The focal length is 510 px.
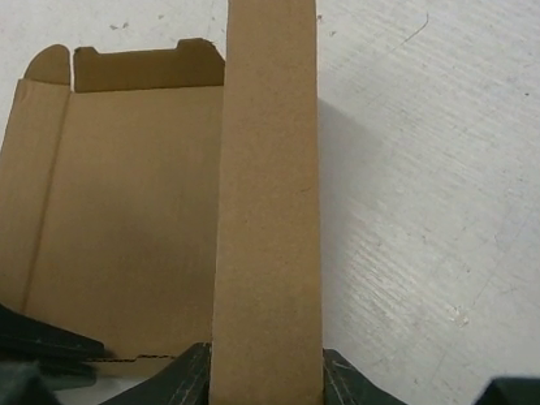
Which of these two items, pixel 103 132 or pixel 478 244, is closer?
pixel 478 244

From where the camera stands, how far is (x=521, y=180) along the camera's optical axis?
193 millimetres

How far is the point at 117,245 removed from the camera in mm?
203

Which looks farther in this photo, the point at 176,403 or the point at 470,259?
the point at 470,259

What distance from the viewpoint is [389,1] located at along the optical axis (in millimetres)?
230

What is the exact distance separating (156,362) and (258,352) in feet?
0.31

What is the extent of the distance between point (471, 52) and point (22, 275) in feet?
0.67

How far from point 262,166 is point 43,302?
12.4 cm

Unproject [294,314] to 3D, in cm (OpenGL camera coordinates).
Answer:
(0.5, -2.3, -11.0)

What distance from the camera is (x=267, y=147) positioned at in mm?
123

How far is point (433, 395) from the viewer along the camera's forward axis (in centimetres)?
17.7

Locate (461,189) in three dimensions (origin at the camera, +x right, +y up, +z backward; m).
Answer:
(0.073, 0.005, -0.197)

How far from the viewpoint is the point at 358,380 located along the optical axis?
102 mm

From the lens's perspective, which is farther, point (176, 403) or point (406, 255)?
point (406, 255)

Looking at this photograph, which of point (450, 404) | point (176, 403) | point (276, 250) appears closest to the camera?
point (176, 403)

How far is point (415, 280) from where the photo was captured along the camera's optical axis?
190 mm

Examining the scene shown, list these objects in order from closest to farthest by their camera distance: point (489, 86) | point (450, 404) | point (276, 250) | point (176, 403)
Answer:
point (176, 403)
point (276, 250)
point (450, 404)
point (489, 86)

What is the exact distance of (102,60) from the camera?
22.6cm

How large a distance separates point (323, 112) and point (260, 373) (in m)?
0.14

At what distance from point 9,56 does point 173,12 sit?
0.304 ft

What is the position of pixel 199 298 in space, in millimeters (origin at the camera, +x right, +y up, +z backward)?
(-27, -36, -196)

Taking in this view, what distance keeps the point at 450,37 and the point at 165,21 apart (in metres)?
0.14

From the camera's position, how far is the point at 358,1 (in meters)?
0.23
